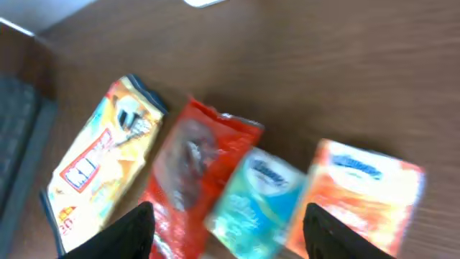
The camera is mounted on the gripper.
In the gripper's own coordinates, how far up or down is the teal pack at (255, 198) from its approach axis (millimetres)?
Go 41 millimetres down.

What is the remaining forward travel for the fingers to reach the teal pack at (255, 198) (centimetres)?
5.7 centimetres in the pointing direction.

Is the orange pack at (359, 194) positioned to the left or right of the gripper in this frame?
Right!

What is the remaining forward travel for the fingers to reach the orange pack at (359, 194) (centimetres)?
3.3 centimetres or so.

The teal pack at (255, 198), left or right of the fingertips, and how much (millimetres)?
Probably 19 millimetres right.

